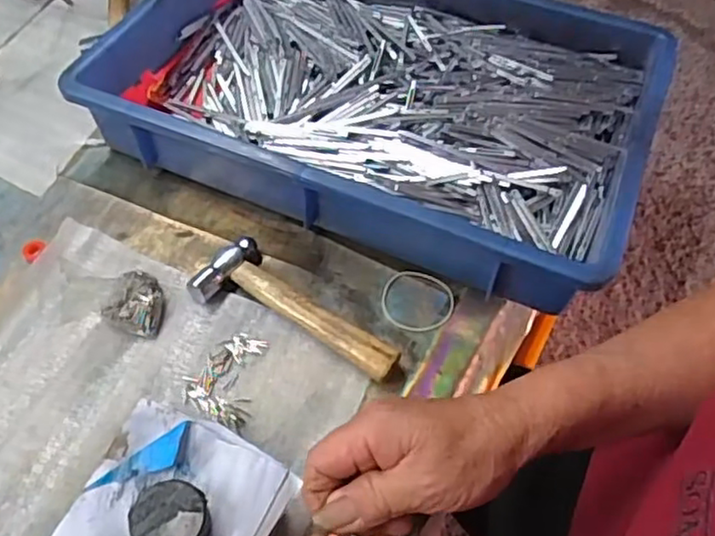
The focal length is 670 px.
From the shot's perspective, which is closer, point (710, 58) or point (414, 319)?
point (414, 319)

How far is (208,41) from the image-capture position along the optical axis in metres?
0.627

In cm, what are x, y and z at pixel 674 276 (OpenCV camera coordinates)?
(52.4, 1.4, 111.7)

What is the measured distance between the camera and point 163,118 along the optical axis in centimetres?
48.1

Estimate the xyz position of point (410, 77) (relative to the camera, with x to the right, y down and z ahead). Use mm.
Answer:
(45, -163, 569)

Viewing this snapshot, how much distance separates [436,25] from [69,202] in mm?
354

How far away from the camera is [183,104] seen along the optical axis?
0.579m

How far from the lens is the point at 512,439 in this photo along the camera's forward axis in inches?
12.33

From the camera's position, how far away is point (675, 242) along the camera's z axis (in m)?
1.149

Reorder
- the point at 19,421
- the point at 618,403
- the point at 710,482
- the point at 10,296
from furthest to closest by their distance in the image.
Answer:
1. the point at 10,296
2. the point at 19,421
3. the point at 618,403
4. the point at 710,482

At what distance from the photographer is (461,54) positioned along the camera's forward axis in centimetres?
57.9

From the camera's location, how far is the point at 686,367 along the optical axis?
0.334m

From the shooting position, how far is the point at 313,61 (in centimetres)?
60.0

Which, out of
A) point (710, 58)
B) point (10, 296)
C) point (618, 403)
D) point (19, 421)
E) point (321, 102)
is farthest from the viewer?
point (710, 58)

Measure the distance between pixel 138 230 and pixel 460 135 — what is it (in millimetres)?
264

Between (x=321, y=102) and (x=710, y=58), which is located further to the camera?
(x=710, y=58)

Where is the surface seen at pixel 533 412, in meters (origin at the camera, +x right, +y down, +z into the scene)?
(0.083, 0.068, 0.322)

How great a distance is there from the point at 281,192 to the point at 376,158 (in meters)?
0.079

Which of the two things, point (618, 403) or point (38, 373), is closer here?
point (618, 403)

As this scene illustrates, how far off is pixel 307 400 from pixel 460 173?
0.660ft

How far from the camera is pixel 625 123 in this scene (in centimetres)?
53.5

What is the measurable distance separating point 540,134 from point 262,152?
219 millimetres

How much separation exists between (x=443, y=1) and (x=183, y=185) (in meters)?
0.287
